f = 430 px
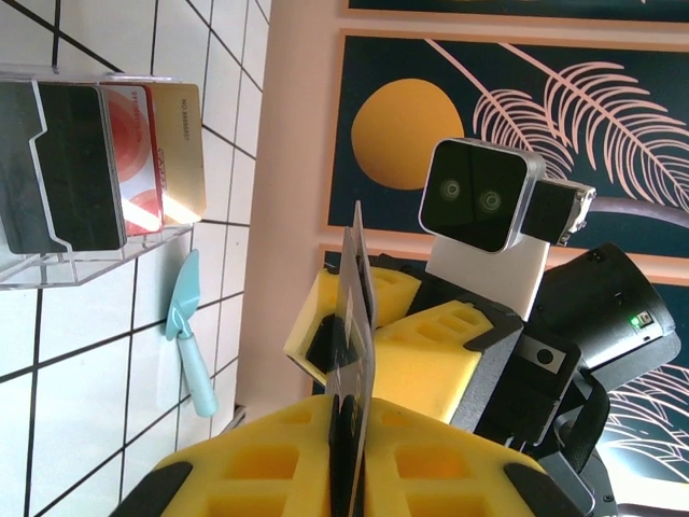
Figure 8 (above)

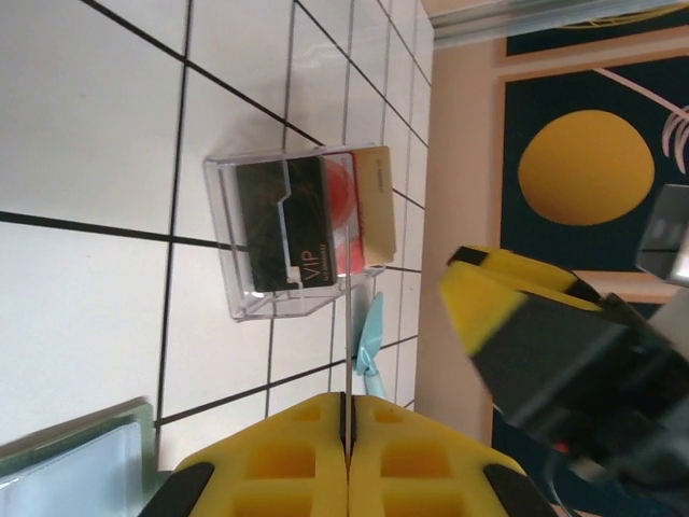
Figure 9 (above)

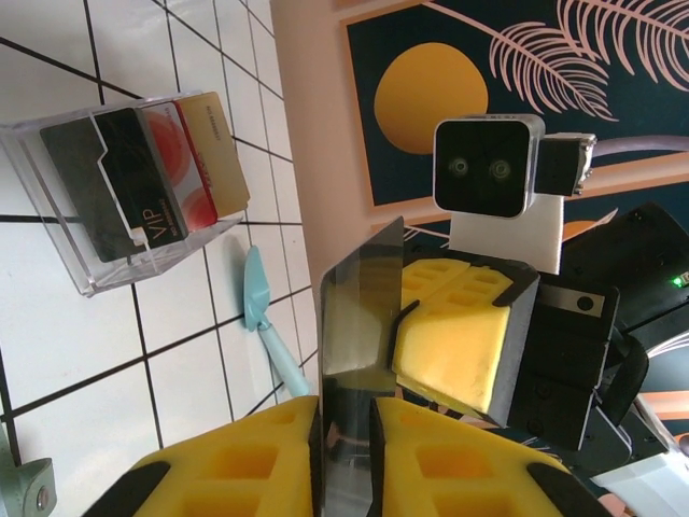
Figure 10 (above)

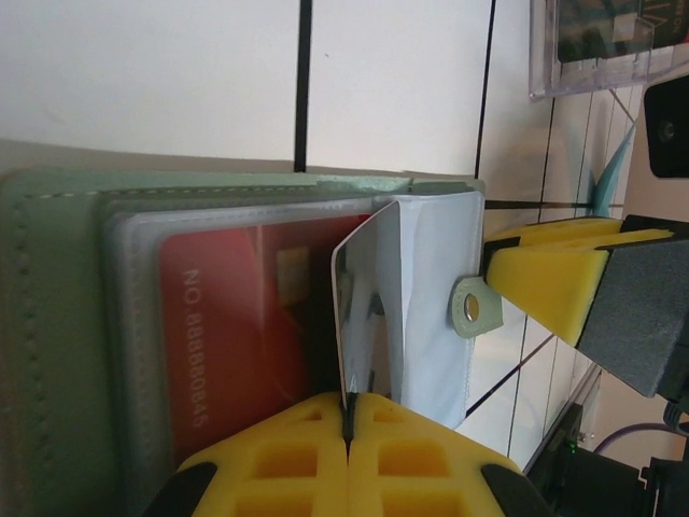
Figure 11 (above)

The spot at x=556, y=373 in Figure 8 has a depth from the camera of 168 millimetres.
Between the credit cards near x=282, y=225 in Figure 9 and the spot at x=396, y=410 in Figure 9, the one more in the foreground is the spot at x=396, y=410 in Figure 9.
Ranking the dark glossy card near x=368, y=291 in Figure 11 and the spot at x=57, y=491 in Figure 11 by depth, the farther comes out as the dark glossy card near x=368, y=291 in Figure 11.
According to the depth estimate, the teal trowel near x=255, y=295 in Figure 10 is 468 millimetres from the camera.
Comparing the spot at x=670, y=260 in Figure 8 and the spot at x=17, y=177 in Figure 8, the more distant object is the spot at x=670, y=260 in Figure 8.
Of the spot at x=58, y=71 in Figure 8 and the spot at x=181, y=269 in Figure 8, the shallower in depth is the spot at x=58, y=71 in Figure 8.
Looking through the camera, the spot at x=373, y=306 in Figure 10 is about 100 millimetres away.
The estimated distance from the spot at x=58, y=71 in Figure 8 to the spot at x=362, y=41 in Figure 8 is 536 millimetres.
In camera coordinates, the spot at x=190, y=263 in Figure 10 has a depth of 377 millimetres.
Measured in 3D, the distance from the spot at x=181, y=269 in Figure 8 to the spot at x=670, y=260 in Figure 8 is 700 millimetres.
